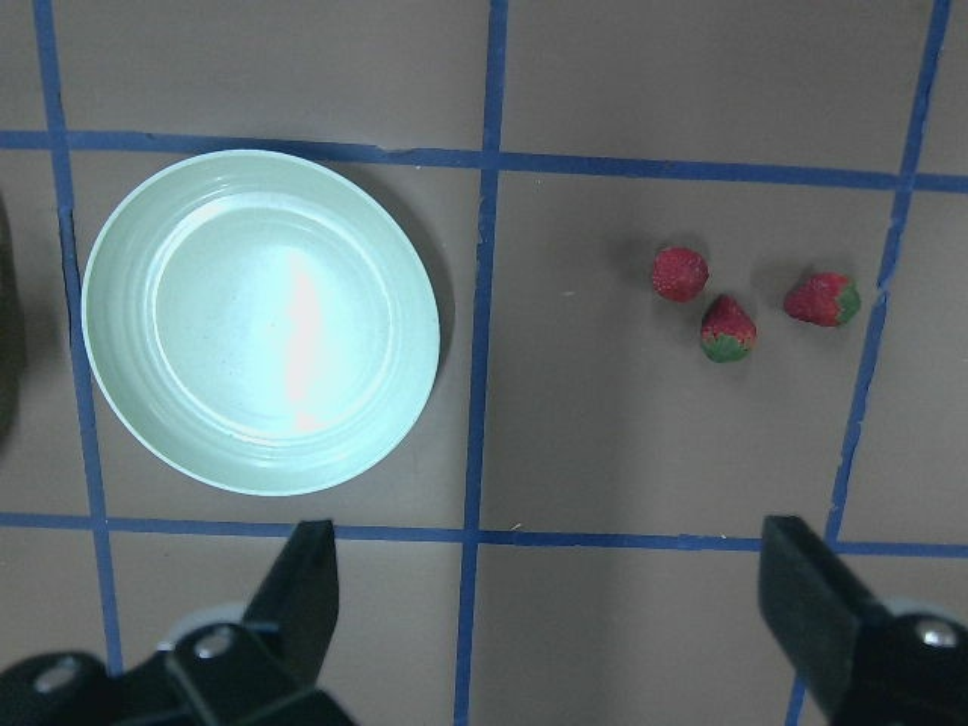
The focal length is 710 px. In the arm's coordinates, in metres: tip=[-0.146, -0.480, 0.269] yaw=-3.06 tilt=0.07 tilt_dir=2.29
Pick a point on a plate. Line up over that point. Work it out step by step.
Plate: at (260, 309)
Spot straight below the gripper: (506, 309)
Error right in the picture ≈ -0.141 m
Error up in the picture ≈ 0.005 m
Picture right, in the arm's axes = (cos(yaw), sin(yaw)) = (cos(-3.06), sin(-3.06)) = (-0.997, -0.082)
Picture up, in the arm's axes = (-sin(yaw), cos(yaw)) = (0.082, -0.997)
Move = error right × picture right + error up × picture up = -0.141 × (-0.997, -0.082) + 0.005 × (0.082, -0.997) = (0.141, 0.007) m
Target = tip + move = (-0.146, -0.480) + (0.141, 0.007) = (-0.005, -0.473) m
Length of the move = √(0.141² + 0.007²) = 0.141 m
Lined up already (within 0.02 m)? 0.141 ≥ 0.02, so no
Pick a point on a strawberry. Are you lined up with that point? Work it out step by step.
Strawberry: at (825, 301)
Spot straight below the gripper: (506, 309)
Error right in the picture ≈ 0.177 m
Error up in the picture ≈ 0.006 m
Picture right, in the arm's axes = (cos(yaw), sin(yaw)) = (cos(-3.06), sin(-3.06)) = (-0.997, -0.082)
Picture up, in the arm's axes = (-sin(yaw), cos(yaw)) = (0.082, -0.997)
Move = error right × picture right + error up × picture up = 0.177 × (-0.997, -0.082) + 0.006 × (0.082, -0.997) = (-0.176, -0.020) m
Target = tip + move = (-0.146, -0.480) + (-0.176, -0.020) = (-0.322, -0.500) m
Length of the move = √((-0.176)² + (-0.020)²) = 0.177 m
Lined up (within 0.02 m)? 0.177 ≥ 0.02, so no
